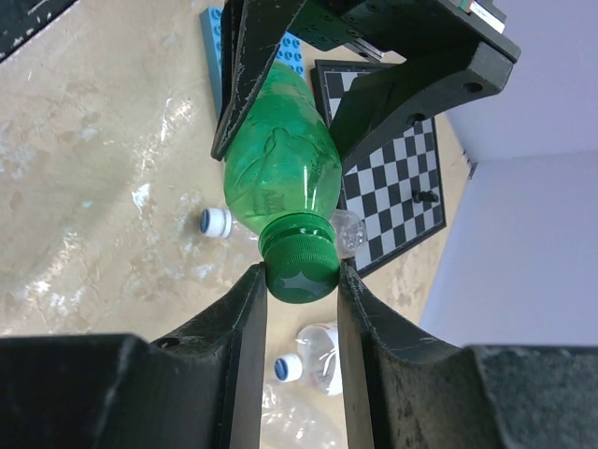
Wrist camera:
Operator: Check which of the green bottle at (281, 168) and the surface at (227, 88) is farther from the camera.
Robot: surface at (227, 88)
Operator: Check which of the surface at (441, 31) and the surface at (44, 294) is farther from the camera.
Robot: surface at (44, 294)
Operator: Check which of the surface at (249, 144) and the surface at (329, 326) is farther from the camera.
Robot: surface at (249, 144)
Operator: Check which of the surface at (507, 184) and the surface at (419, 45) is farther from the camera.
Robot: surface at (507, 184)
